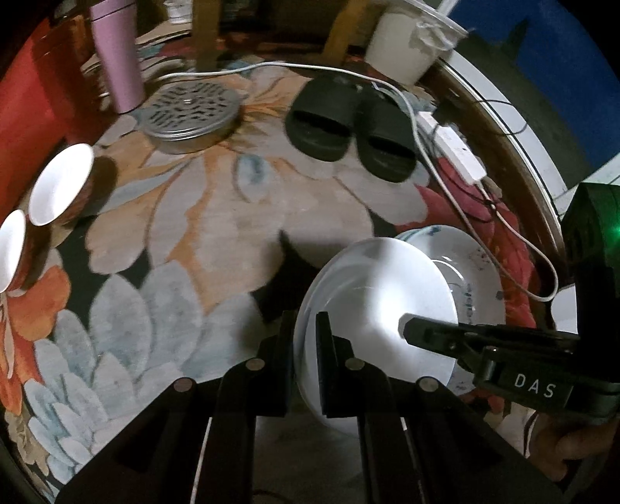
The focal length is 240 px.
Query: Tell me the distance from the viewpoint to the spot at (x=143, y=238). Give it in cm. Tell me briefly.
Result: Looks like 20.8cm.
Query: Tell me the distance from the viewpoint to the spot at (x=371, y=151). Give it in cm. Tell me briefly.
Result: Looks like 29.3cm.
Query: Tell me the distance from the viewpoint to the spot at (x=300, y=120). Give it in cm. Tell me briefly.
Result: Looks like 29.6cm.
